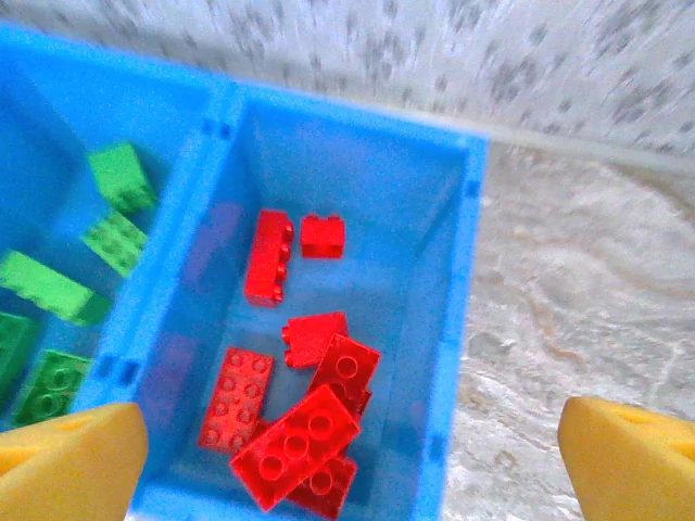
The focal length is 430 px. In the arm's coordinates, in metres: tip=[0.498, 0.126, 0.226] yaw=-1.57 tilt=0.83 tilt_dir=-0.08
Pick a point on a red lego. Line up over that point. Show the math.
Red lego: at (317, 428)
Where the gripper would land: (331, 427)
Error right in the picture ≈ -0.008 m
Error up in the picture ≈ 0.000 m
Picture right, in the arm's axes = (cos(yaw), sin(yaw)) = (cos(-1.57), sin(-1.57)) = (0.001, -1.000)
Picture up, in the arm's axes = (-sin(yaw), cos(yaw)) = (1.000, 0.001)
Move = error right × picture right + error up × picture up = -0.008 × (0.001, -1.000) + 0.000 × (1.000, 0.001) = (0.000, 0.008) m
Target = tip + move = (0.498, 0.126) + (0.000, 0.008) = (0.498, 0.134) m
Distance to move = √(0.000² + 0.008²) = 0.008 m
Already lined up (within 0.02 m)? 0.008 < 0.02, so yes
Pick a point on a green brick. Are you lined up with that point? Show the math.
Green brick: at (57, 293)
Where the gripper would land: (331, 427)
Error right in the picture ≈ -0.177 m
Error up in the picture ≈ 0.083 m
Picture right, in the arm's axes = (cos(yaw), sin(yaw)) = (cos(-1.57), sin(-1.57)) = (0.001, -1.000)
Picture up, in the arm's axes = (-sin(yaw), cos(yaw)) = (1.000, 0.001)
Move = error right × picture right + error up × picture up = -0.177 × (0.001, -1.000) + 0.083 × (1.000, 0.001) = (0.083, 0.177) m
Target = tip + move = (0.498, 0.126) + (0.083, 0.177) = (0.581, 0.303) m
Distance to move = √(0.083² + 0.177²) = 0.195 m
Lined up (within 0.02 m)? 0.195 ≥ 0.02, so no
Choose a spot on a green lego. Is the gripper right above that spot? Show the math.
Green lego: at (124, 185)
Where the gripper would land: (331, 427)
Error right in the picture ≈ -0.148 m
Error up in the picture ≈ 0.165 m
Picture right, in the arm's axes = (cos(yaw), sin(yaw)) = (cos(-1.57), sin(-1.57)) = (0.001, -1.000)
Picture up, in the arm's axes = (-sin(yaw), cos(yaw)) = (1.000, 0.001)
Move = error right × picture right + error up × picture up = -0.148 × (0.001, -1.000) + 0.165 × (1.000, 0.001) = (0.165, 0.148) m
Target = tip + move = (0.498, 0.126) + (0.165, 0.148) = (0.663, 0.274) m
Distance to move = √(0.165² + 0.148²) = 0.222 m
Lined up (within 0.02 m)? 0.222 ≥ 0.02, so no
